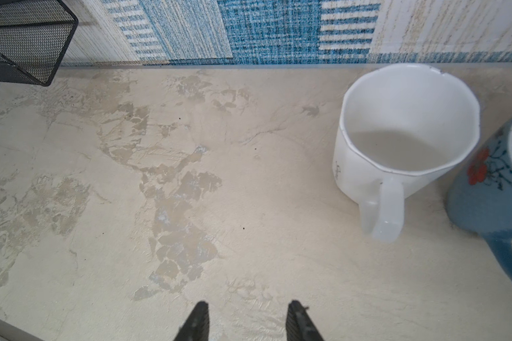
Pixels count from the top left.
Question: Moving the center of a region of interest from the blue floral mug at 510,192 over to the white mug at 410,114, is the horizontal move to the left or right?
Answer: left

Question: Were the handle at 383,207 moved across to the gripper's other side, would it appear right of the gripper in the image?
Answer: no

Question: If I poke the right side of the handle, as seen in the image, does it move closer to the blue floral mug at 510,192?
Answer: no

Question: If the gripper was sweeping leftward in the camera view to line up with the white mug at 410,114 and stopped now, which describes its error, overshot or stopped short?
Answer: overshot

